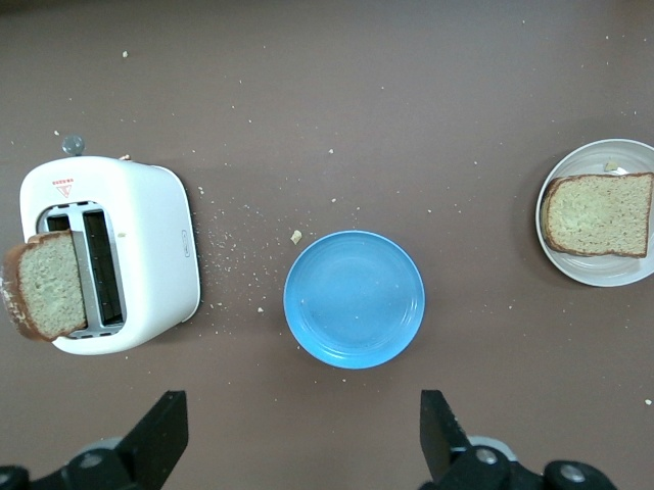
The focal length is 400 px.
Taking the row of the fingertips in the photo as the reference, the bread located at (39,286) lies above it.
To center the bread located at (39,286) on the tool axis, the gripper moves 274 millimetres to the left and 7 millimetres up.
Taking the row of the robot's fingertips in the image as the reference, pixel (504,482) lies below it.
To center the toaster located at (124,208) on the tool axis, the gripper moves 212 millimetres to the left and 83 millimetres up.
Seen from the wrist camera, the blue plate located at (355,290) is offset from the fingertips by 45 millimetres to the right.
